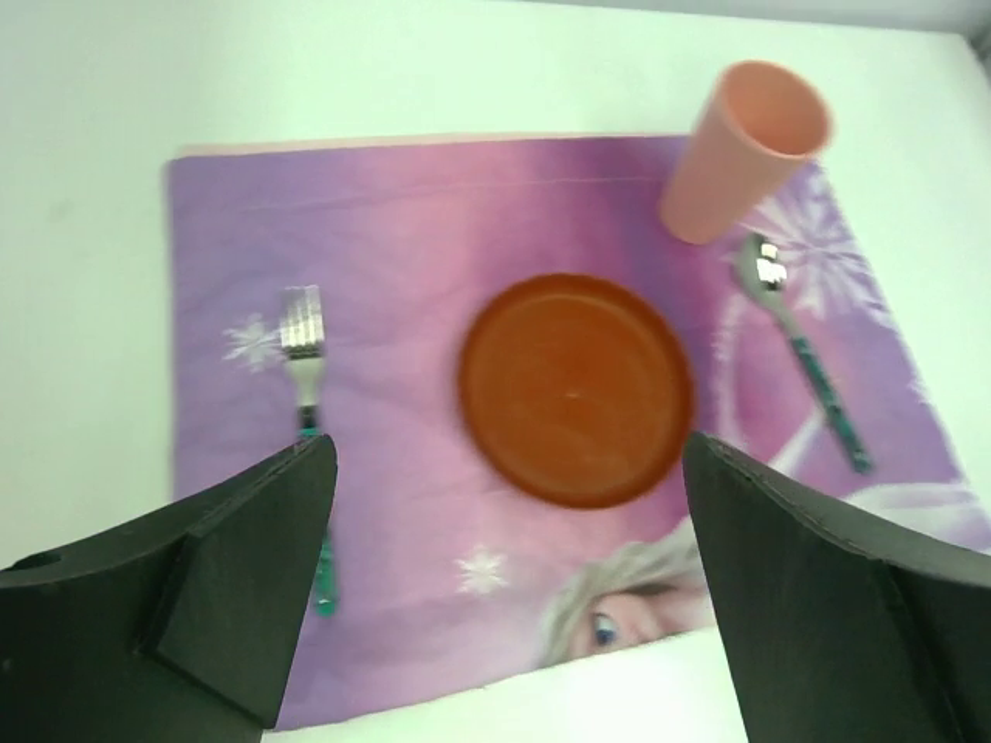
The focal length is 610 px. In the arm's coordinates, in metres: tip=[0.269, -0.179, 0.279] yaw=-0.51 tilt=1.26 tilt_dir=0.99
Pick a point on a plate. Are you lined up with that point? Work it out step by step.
Plate: at (576, 389)
Spot straight below the gripper: (423, 551)
Error right in the picture: about 0.106 m
Error up in the picture: about 0.116 m
Picture right, in the arm's axes = (cos(yaw), sin(yaw)) = (cos(-0.51), sin(-0.51)) = (0.873, -0.488)
Picture up, in the arm's axes = (-sin(yaw), cos(yaw)) = (0.488, 0.873)
Move = error right * picture right + error up * picture up = 0.106 * (0.873, -0.488) + 0.116 * (0.488, 0.873) = (0.149, 0.050) m
Goal = tip + move = (0.269, -0.179) + (0.149, 0.050) = (0.418, -0.129) m
Distance to move = sqrt(0.149^2 + 0.050^2) = 0.157 m
Lined up (within 0.02 m)? 0.157 >= 0.02, so no
